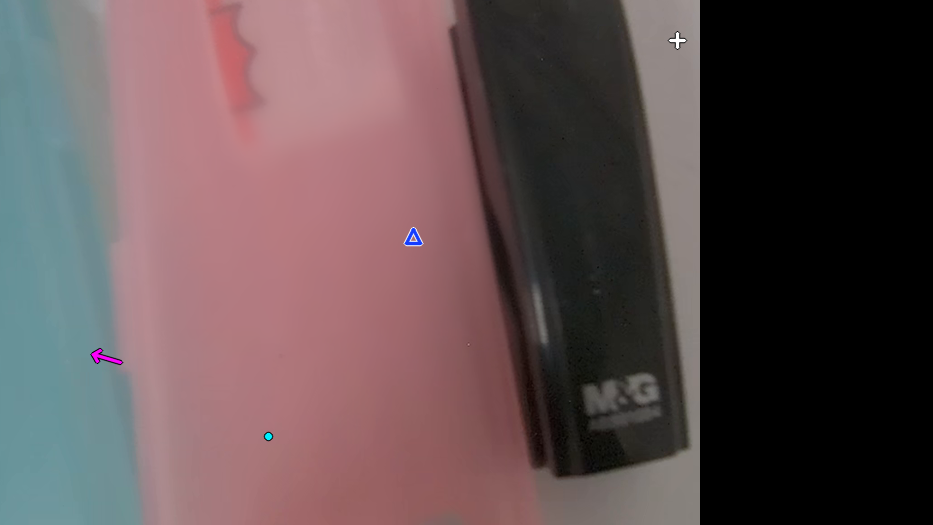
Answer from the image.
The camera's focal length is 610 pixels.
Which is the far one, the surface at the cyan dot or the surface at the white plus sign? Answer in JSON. {"answer": "surface at the white plus sign"}
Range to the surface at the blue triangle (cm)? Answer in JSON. {"answer_cm": 12.8}
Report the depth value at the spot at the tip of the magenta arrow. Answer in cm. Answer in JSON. {"answer_cm": 13.6}
